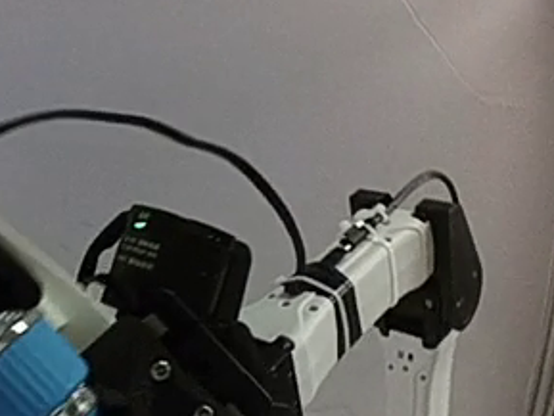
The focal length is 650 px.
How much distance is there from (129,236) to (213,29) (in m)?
0.47

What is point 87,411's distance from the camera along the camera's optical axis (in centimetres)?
17.6

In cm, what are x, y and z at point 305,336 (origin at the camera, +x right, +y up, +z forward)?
(1.8, -7.5, 38.1)

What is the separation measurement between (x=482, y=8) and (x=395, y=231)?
1.388ft

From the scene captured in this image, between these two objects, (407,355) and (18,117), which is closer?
(407,355)

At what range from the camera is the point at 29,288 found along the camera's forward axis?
0.21 m

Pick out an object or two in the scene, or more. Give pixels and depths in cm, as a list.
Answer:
- blue faucet [18,386]: 16.1 cm

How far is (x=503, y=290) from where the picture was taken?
841mm

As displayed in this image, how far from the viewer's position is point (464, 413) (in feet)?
2.85

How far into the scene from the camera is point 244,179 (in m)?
0.76

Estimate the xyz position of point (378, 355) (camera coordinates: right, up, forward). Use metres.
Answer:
(0.135, -0.188, 0.830)

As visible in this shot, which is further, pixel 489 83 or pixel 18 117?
pixel 489 83

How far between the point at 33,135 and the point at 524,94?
0.61 metres

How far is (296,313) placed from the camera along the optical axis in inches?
15.75

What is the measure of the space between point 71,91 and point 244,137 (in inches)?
8.10

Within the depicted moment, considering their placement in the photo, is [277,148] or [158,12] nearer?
[158,12]

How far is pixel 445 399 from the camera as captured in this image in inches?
23.50

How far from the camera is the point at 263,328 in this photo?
388 millimetres
